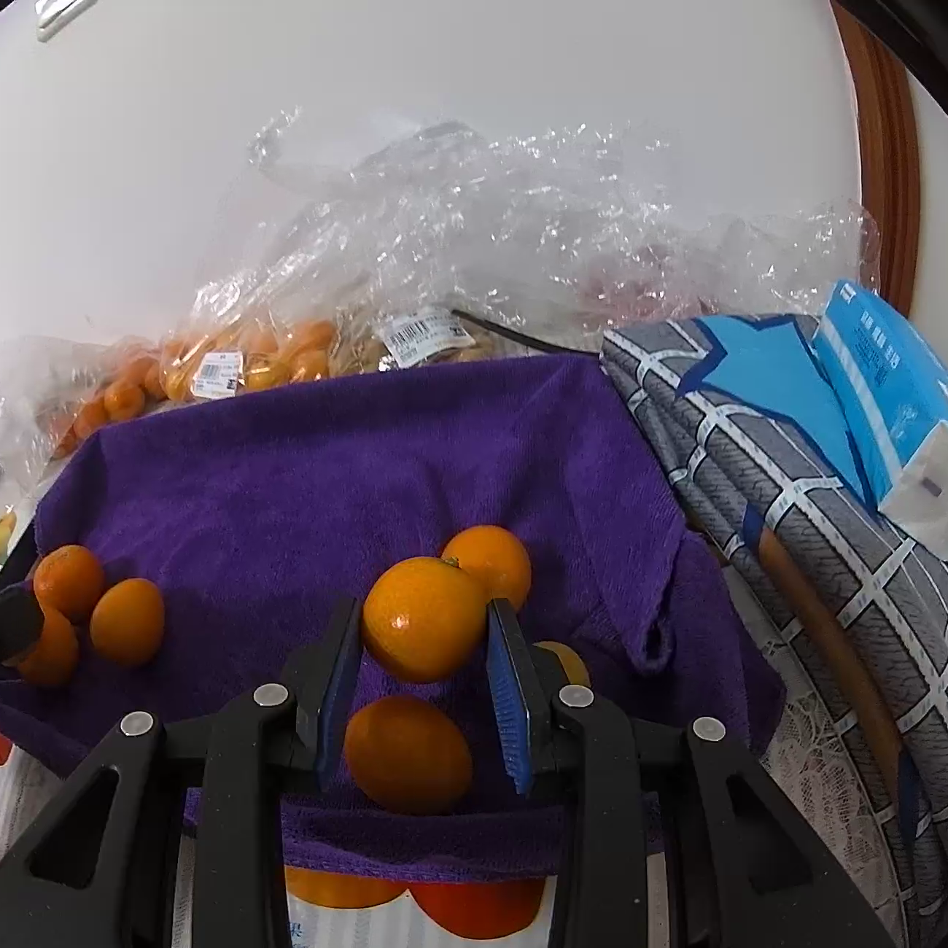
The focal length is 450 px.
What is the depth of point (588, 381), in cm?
19.8
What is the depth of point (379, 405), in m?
0.236
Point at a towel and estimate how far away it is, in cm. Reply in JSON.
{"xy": [259, 508], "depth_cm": 21.8}
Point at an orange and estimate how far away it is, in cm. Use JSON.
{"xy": [424, 607], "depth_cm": 10.6}
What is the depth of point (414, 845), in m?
0.078
